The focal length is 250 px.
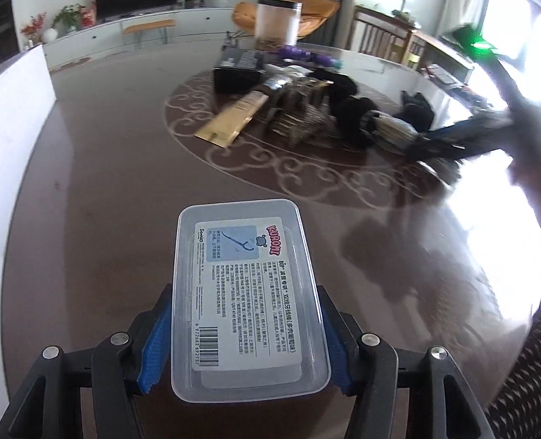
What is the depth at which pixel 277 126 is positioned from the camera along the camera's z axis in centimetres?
25.4

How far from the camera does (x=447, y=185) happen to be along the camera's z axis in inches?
10.57

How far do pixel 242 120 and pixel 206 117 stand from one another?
0.050 metres

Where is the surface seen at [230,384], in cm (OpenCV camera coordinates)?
(-1.3, 6.2, 7.9)

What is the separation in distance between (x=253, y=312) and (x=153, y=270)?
0.313 ft

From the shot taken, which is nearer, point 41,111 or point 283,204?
point 283,204

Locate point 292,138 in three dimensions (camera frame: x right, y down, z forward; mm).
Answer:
(23, -82, 247)

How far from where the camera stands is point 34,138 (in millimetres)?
215

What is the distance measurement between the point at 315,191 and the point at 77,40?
334.4 centimetres

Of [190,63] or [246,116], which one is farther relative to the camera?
[190,63]

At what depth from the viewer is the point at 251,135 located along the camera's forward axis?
0.250 metres

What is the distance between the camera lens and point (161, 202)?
0.631 ft

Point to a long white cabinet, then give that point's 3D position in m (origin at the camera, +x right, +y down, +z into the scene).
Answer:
[119, 32], at (-1.612, -2.151, 1.848)

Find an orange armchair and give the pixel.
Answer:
[313, 12]

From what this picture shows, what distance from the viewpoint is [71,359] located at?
5.6cm

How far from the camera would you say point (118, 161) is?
0.213 m

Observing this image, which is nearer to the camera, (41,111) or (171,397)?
(171,397)

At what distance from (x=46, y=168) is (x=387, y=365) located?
33.2 centimetres

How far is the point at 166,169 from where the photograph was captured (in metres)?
0.215
